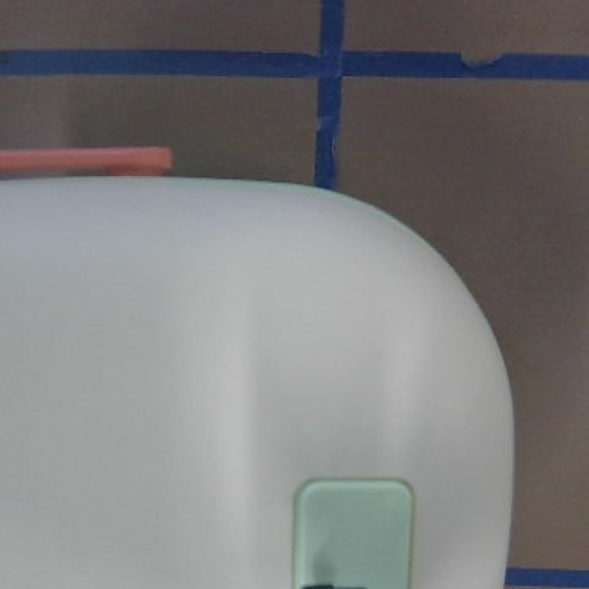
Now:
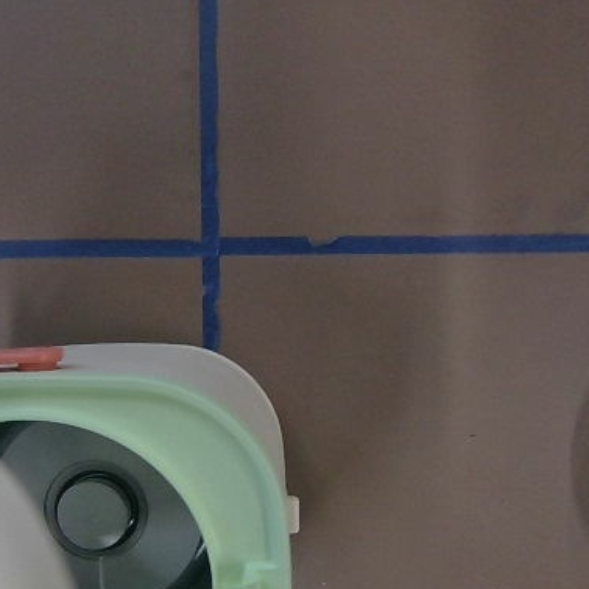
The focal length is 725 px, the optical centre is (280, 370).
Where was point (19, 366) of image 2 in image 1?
[109, 170]
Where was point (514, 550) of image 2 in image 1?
out of view
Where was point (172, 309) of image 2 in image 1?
[275, 149]
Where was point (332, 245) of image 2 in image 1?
[494, 65]
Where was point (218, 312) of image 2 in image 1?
[336, 155]
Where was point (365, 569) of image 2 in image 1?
hidden
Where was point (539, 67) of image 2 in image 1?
out of view
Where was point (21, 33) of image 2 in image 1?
out of view
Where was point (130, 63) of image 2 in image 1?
out of view
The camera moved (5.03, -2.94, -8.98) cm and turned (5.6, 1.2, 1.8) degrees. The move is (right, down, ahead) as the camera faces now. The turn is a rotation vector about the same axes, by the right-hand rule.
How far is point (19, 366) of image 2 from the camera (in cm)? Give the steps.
Match in image 1: (109, 170)
Lens distortion: small
With the camera's turn undone = (109, 170) rotated by (-5.6, -1.2, -1.8) degrees = (92, 249)
Parallax in y = 249 - 366 = -117 px
Pixels from centre = 249 - 370 = -121 px
Depth = (focal length × move down - pixels from centre × move ahead) / parallax = (725 × (-2.94) - (-121) × (-8.98)) / (-117) = (-2131.5 - 1086.58) / (-117) = -3218.08 / (-117) = 27.5 cm
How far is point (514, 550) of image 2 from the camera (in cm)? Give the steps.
Match in image 1: out of view, so can't triangulate
Depth ≈ 43.2 cm
